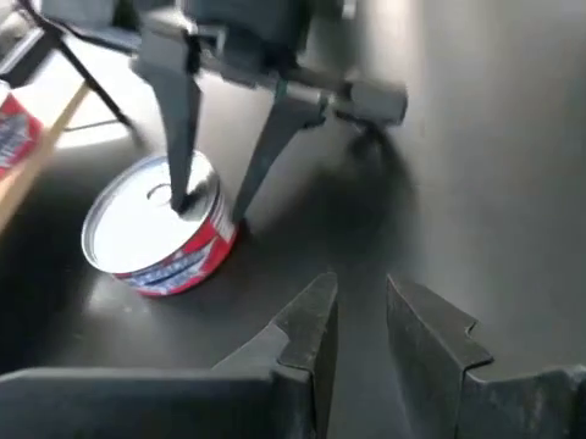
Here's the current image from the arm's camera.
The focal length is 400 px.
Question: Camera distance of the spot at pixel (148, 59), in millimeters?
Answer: About 193 mm from the camera.

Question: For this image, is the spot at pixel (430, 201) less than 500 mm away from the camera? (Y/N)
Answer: Y.

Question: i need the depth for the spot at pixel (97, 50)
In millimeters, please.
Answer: Somewhere near 488 mm.

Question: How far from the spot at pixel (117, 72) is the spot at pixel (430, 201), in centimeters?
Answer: About 37.0 cm apart.

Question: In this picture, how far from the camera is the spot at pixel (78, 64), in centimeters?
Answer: The spot at pixel (78, 64) sits about 33.3 cm away.

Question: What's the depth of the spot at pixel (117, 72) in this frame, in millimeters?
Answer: I'd say 432 mm.

